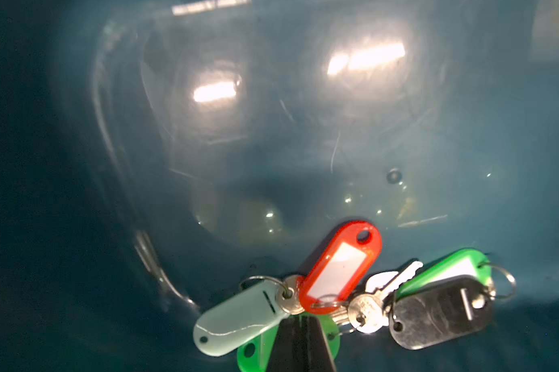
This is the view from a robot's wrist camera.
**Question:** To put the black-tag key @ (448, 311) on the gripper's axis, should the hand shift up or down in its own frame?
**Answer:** down

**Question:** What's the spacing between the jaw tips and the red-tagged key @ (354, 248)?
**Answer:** roughly 36 mm

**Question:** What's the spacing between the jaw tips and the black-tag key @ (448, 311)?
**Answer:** roughly 76 mm

